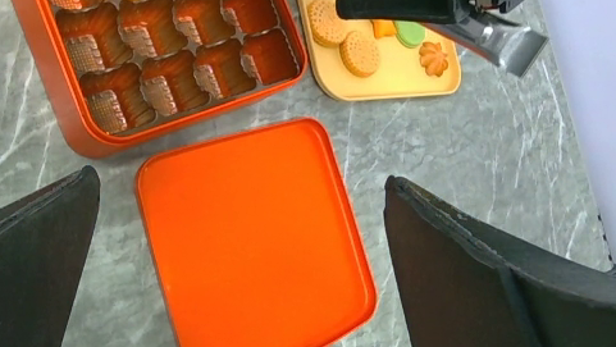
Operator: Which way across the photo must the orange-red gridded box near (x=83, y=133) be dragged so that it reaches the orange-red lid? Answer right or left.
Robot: right
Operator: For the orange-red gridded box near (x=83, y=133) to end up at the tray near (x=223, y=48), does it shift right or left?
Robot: right
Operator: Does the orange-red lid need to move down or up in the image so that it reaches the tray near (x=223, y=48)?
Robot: up
